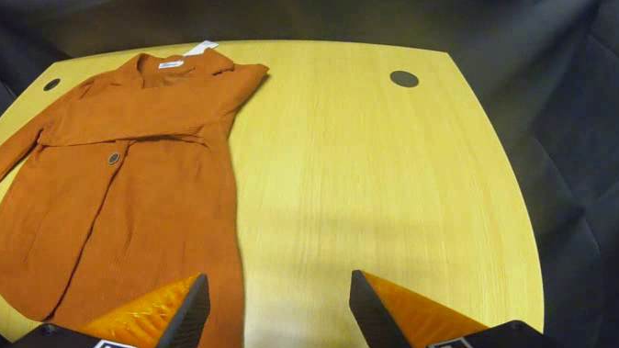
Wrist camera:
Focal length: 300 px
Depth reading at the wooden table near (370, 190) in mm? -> 348
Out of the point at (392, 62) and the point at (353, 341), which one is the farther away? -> point at (392, 62)
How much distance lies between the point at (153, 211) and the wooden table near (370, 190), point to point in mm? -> 257
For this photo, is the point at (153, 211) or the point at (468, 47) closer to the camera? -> point at (153, 211)
